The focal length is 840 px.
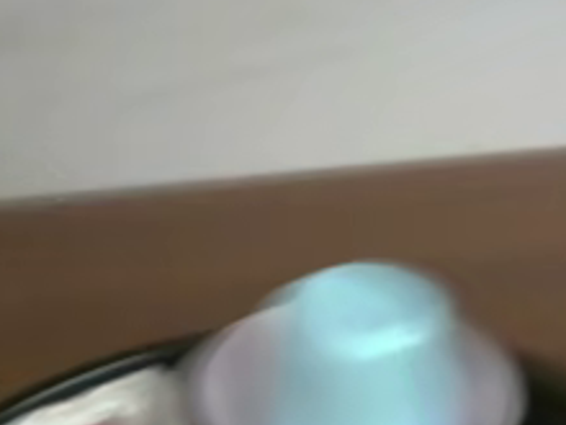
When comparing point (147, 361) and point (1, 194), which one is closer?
point (147, 361)

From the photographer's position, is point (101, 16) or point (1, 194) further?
point (1, 194)

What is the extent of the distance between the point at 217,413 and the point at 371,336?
7.4cm

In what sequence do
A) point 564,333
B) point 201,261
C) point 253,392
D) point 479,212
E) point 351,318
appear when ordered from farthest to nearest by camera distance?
point 479,212 → point 201,261 → point 564,333 → point 253,392 → point 351,318

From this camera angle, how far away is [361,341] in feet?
0.92

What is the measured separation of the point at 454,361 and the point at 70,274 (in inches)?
10.70

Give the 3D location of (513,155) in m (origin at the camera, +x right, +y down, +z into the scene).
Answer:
(0.174, -0.042, 0.651)

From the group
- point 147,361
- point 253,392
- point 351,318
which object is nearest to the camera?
point 351,318

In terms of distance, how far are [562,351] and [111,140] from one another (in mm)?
344

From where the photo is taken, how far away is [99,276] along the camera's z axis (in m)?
0.50

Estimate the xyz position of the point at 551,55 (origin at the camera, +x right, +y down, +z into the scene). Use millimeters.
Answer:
(196, -114, 633)

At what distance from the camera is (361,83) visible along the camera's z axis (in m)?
0.62

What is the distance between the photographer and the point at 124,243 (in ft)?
1.78

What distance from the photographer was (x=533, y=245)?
524mm

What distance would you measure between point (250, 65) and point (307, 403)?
35.0 centimetres

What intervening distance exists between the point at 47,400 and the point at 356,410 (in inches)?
5.96

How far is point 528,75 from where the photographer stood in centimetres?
63.7

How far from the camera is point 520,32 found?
0.62 m

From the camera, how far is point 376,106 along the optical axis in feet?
2.06

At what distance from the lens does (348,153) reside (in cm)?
64.1

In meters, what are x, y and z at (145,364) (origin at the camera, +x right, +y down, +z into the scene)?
(-0.065, 0.071, 0.385)

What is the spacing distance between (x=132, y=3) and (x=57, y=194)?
0.15 m

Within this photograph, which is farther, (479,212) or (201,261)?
(479,212)
